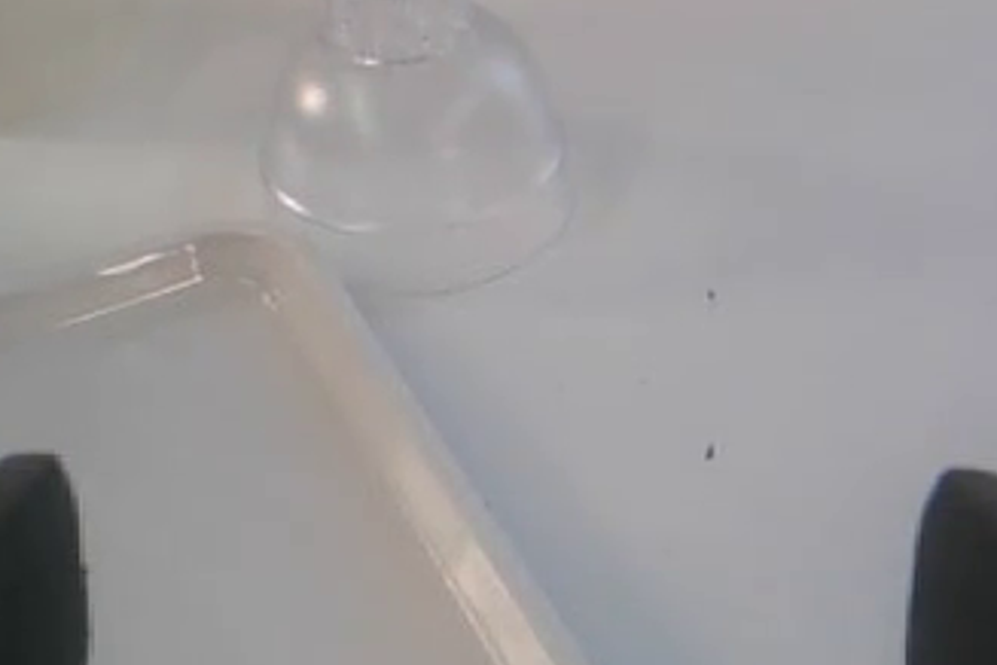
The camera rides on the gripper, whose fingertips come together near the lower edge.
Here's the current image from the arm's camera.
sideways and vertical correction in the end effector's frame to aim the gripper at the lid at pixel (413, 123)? Left: 0.016 m, down: 0.044 m
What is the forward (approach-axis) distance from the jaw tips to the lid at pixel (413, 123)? 0.282 m
